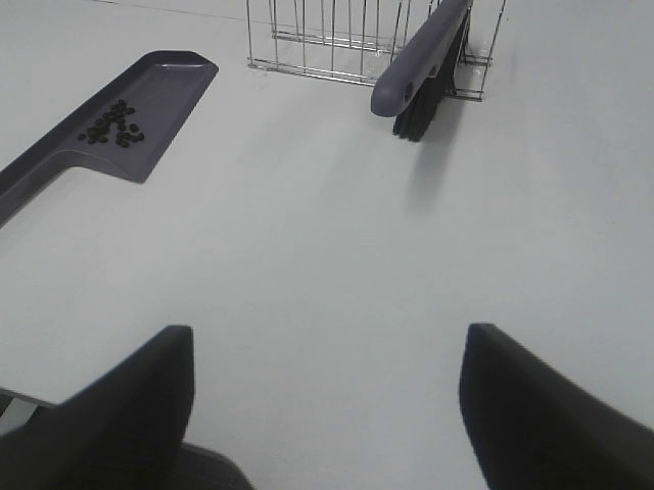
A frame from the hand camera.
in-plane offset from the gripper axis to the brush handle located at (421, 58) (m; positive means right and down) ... +0.09, -0.05
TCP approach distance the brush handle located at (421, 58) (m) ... 0.37
